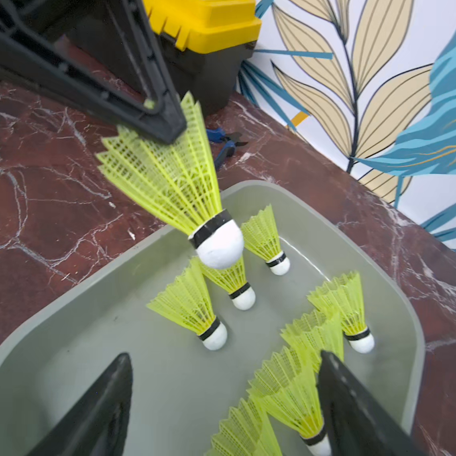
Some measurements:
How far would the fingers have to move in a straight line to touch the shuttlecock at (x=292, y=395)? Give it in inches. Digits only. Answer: 6.5
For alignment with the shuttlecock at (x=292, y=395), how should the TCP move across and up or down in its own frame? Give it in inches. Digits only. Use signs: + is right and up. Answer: 2.1, -5.4
